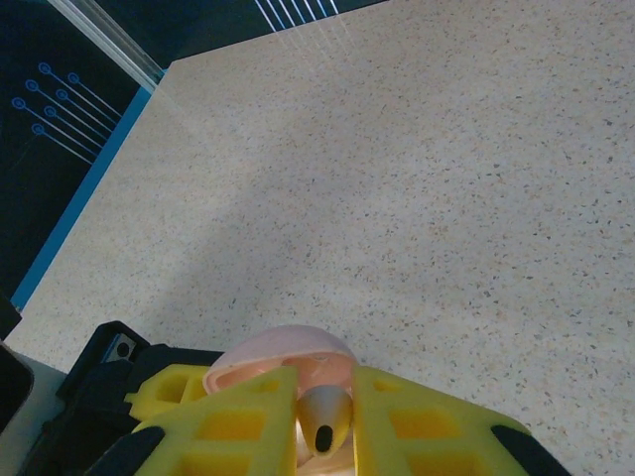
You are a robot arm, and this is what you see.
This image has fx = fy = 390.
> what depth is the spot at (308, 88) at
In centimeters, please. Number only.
47.1
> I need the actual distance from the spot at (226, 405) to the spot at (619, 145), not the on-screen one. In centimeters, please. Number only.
31.1
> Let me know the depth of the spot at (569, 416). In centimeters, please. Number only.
21.1
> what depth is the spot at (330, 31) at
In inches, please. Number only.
20.0
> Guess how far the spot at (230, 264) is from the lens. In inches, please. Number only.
15.5
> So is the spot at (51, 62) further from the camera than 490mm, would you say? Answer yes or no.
yes
